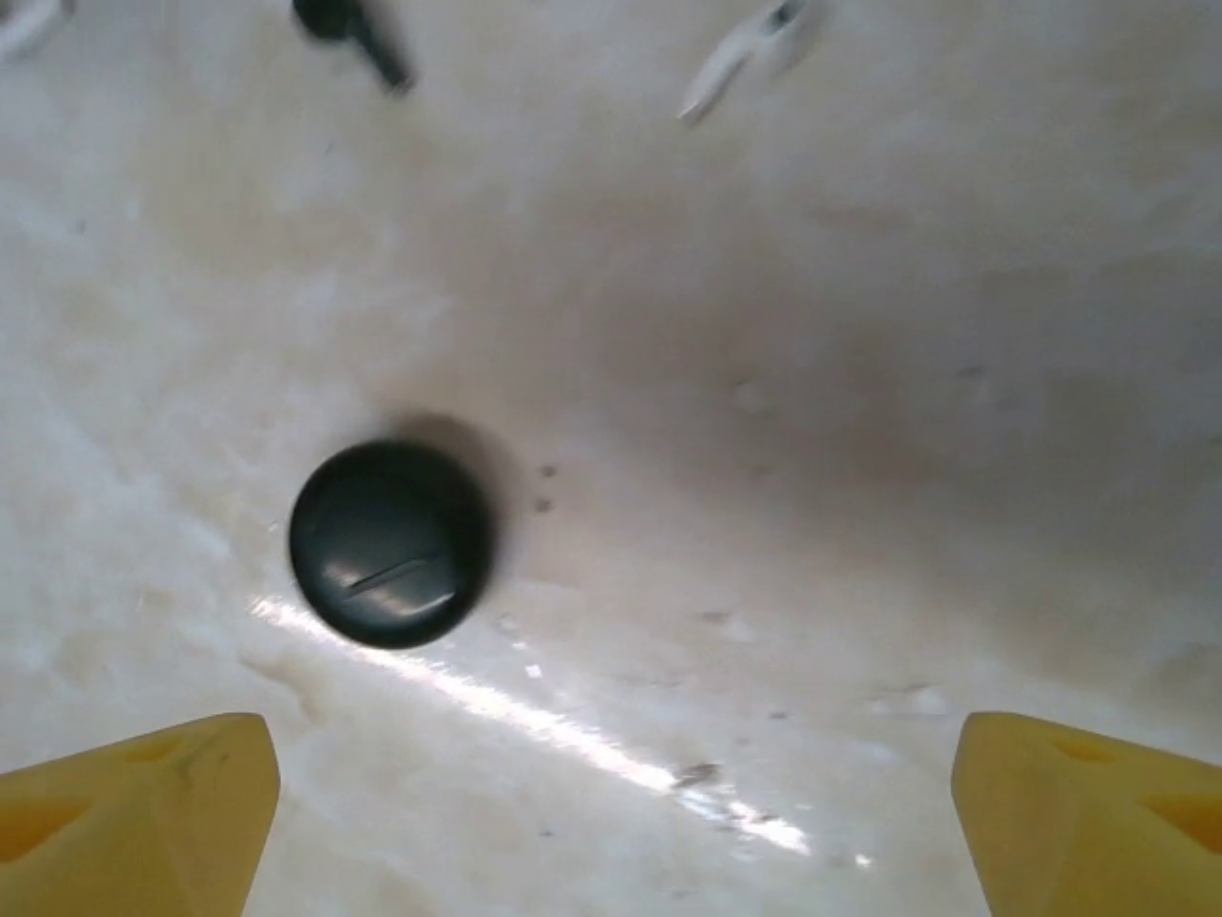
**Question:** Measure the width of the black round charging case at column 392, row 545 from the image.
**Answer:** Something like 4.7 centimetres.

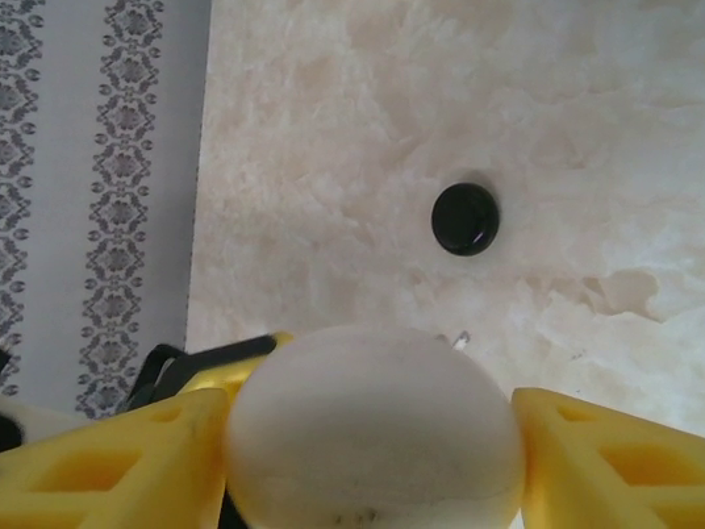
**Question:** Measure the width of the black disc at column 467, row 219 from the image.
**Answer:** Something like 4.6 centimetres.

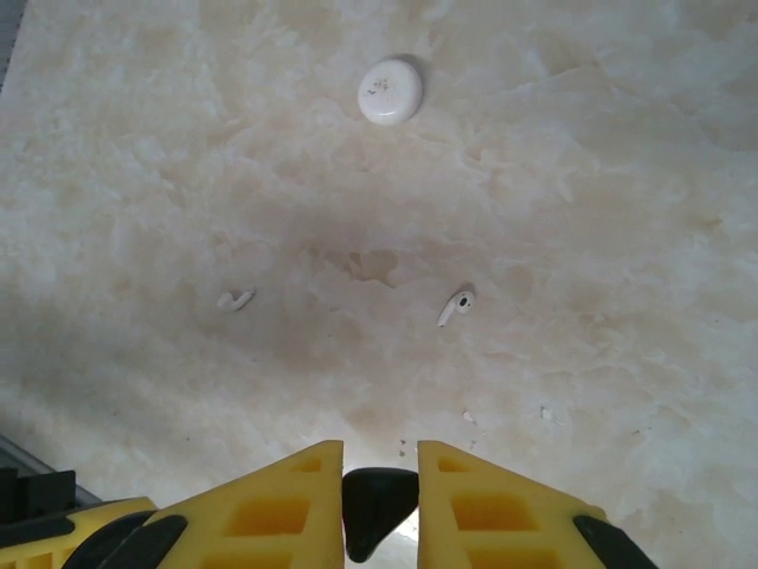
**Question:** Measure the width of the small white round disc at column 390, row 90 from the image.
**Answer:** Something like 5.0 centimetres.

